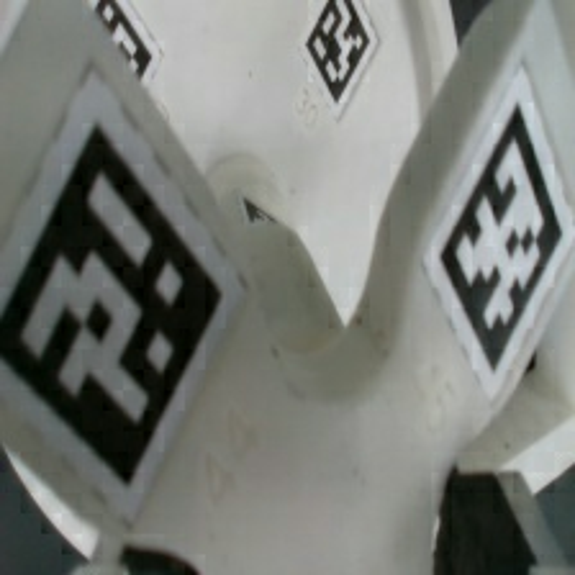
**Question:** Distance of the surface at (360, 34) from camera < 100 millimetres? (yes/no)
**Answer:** no

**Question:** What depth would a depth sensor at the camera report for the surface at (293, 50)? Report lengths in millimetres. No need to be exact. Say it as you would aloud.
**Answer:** one hundred sixty-nine millimetres

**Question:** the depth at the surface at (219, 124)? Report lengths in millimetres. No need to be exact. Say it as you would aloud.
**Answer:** one hundred sixty-four millimetres

